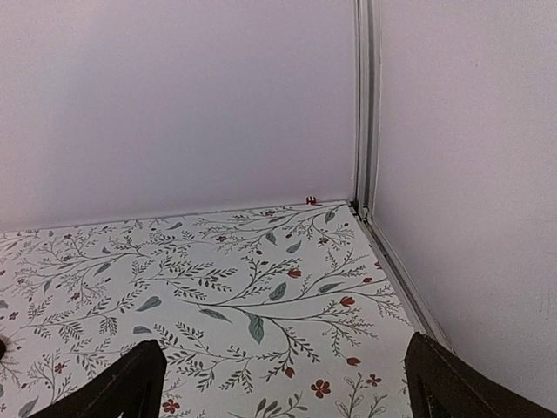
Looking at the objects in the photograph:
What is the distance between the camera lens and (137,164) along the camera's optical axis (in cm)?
45.7

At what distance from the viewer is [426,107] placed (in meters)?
0.28

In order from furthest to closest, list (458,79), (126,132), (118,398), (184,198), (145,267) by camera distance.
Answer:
(184,198) → (126,132) → (145,267) → (458,79) → (118,398)

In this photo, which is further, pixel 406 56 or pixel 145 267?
pixel 145 267

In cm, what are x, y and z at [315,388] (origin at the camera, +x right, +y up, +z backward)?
(2.9, -14.9, -21.3)

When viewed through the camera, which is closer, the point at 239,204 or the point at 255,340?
the point at 255,340

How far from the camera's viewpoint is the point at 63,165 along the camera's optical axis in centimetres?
43.8

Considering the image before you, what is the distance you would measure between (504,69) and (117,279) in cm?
46.3

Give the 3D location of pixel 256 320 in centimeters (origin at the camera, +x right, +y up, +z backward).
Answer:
(-2.4, -11.3, -28.4)

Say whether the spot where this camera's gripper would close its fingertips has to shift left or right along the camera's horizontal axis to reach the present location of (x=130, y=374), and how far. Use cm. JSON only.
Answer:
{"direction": "left", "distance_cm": 4.6}

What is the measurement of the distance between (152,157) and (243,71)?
201mm

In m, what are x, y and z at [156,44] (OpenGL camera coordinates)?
(-0.186, 0.244, -0.374)

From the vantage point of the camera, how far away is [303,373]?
0.23m

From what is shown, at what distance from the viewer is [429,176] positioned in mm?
299

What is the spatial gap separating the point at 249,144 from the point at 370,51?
23.9 cm

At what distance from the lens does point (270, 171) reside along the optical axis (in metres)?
0.49

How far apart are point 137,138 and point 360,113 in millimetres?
361

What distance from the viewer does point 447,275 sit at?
26.6cm

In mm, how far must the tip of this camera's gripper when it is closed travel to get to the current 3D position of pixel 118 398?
56

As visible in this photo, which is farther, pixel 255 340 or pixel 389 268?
pixel 389 268

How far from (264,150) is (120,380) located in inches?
16.99

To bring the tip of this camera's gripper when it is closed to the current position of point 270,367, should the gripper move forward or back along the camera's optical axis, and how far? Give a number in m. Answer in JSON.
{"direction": "forward", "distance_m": 0.141}

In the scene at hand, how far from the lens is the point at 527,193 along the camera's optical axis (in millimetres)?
157

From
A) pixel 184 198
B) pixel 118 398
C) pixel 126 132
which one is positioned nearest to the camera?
pixel 118 398

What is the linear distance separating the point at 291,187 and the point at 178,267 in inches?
9.36

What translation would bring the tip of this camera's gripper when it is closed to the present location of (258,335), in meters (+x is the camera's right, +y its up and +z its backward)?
(-0.022, -0.070, -0.173)

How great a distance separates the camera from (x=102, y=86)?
0.39 meters
